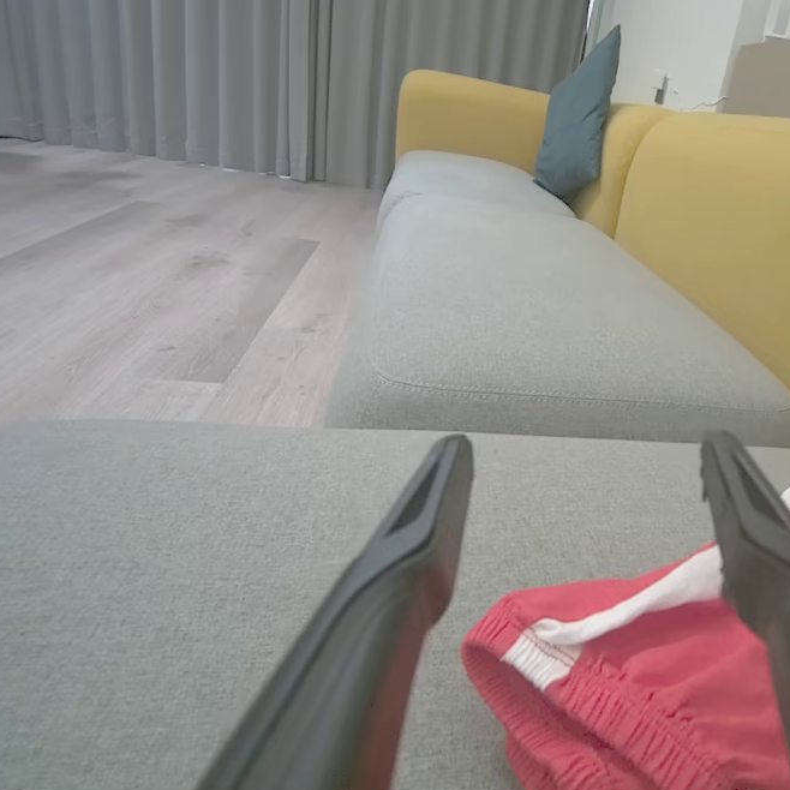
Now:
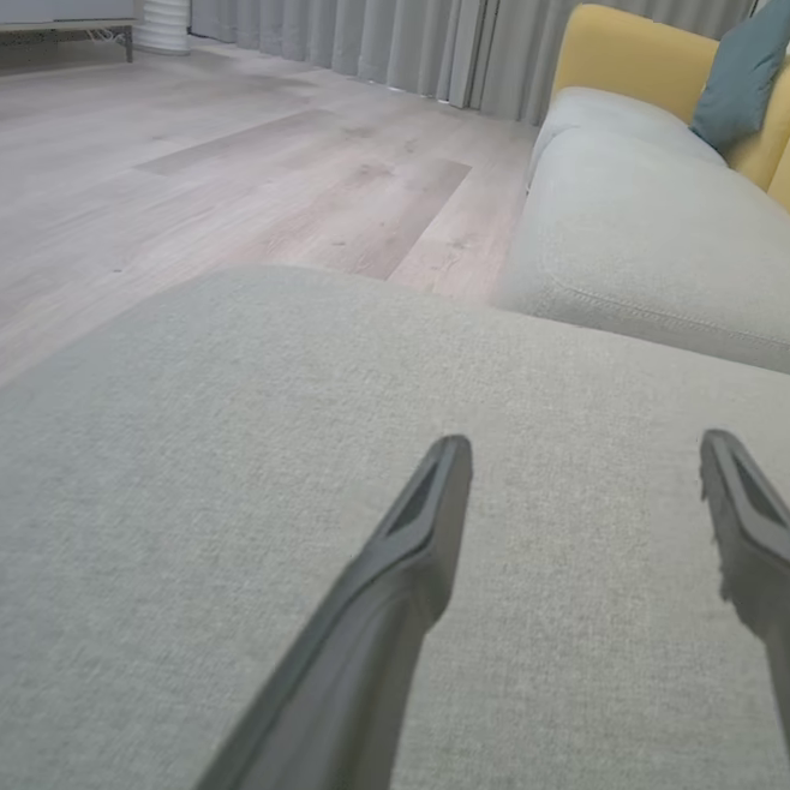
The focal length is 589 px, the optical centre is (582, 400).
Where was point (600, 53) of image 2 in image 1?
[436, 116]
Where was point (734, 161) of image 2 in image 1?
[579, 210]
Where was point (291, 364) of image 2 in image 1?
[0, 574]
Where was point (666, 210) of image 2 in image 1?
[503, 276]
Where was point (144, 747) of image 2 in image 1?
out of view
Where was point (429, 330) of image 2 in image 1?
[198, 484]
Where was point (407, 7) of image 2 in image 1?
[231, 87]
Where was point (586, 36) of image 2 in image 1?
[419, 101]
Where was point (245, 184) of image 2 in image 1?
[53, 296]
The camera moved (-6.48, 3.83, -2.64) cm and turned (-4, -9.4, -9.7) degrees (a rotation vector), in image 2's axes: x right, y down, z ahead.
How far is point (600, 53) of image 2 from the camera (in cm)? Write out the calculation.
Match in image 1: (436, 116)
Lens distortion: small
Without the rotation = (436, 116) rotated by (4, 9.4, 9.7) degrees = (585, 57)
Disparity in x = 585 - 600 = -15 px
Pixels from centre = 585 - 582 = 3 px
Depth = (focal length * move right - pixels from centre * move ahead) / disparity = (589 * (-6.48) - 3 * (-2.64)) / (-15) = (-3816.72 - (-7.92)) / (-15) = -3808.8 / (-15) = 253.9 cm
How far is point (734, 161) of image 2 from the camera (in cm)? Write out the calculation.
Match in image 1: (579, 210)
Lens distortion: small
Without the rotation = (579, 210) rotated by (4, 9.4, 9.7) degrees = (715, 170)
Disparity in x = 715 - 734 = -19 px
Pixels from centre = 715 - 582 = 133 px
Depth = (focal length * move right - pixels from centre * move ahead) / disparity = (589 * (-6.48) - 133 * (-2.64)) / (-19) = (-3816.72 - (-351.12)) / (-19) = -3465.6 / (-19) = 182.4 cm
